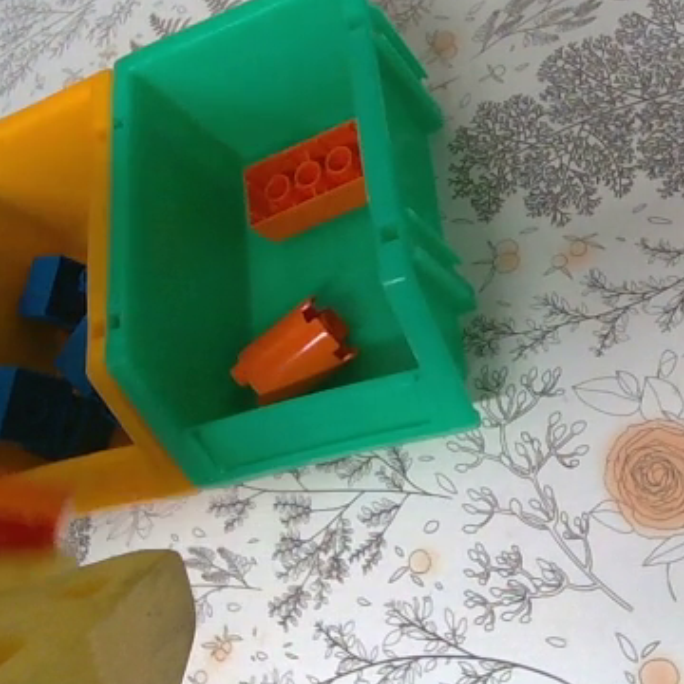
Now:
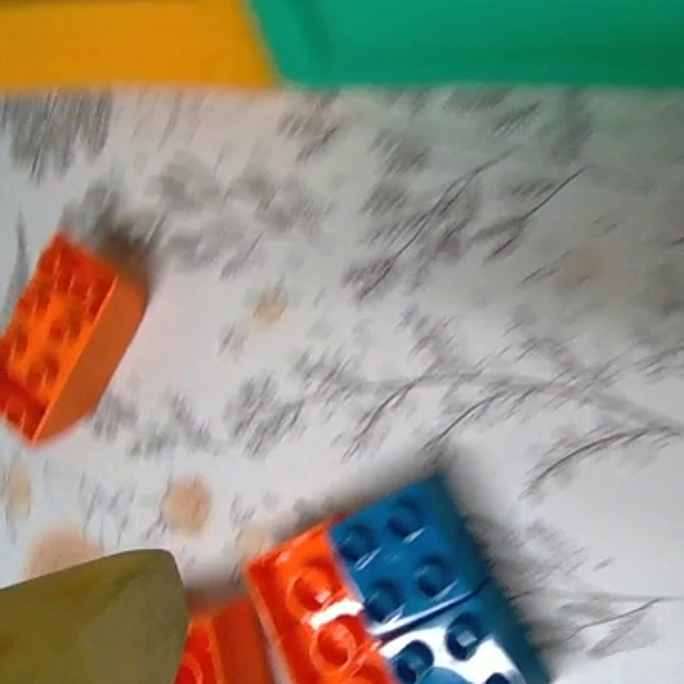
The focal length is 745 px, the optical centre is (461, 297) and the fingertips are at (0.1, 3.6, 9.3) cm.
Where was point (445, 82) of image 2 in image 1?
[306, 461]
